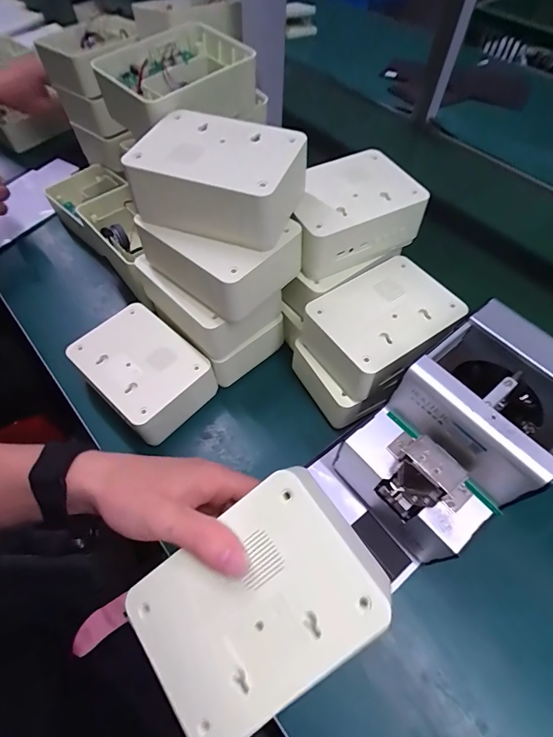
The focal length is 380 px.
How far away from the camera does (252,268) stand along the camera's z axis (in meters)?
0.332

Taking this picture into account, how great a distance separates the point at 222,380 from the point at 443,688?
0.351 metres

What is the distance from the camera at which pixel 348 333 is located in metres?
0.373

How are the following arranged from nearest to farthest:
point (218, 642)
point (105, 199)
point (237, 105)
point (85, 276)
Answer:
1. point (218, 642)
2. point (237, 105)
3. point (105, 199)
4. point (85, 276)

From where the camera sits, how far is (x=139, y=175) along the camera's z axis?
31.9cm

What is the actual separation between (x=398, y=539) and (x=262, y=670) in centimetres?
20.2

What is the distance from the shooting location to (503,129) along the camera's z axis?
31.56 inches

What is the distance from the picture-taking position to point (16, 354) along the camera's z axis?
24.60 inches

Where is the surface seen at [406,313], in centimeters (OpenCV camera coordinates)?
(13.1, -5.6, 38.6)

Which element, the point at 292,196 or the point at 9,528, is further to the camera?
the point at 292,196

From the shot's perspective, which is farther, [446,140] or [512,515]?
[446,140]

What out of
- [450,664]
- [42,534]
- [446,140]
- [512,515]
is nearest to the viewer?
[42,534]

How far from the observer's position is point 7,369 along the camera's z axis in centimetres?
62.5

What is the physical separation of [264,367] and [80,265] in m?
0.327

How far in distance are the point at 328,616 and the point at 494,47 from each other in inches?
53.43

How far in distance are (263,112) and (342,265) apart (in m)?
0.215

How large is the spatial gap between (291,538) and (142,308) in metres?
0.332

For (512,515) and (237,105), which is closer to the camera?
(512,515)

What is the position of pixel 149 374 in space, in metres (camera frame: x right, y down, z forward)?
(-0.136, 0.007, 0.410)

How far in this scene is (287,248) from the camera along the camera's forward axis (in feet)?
1.168

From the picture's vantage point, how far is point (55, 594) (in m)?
0.425

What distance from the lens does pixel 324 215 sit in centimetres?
37.4

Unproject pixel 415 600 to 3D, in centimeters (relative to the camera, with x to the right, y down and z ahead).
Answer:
(12.8, 21.4, 35.2)
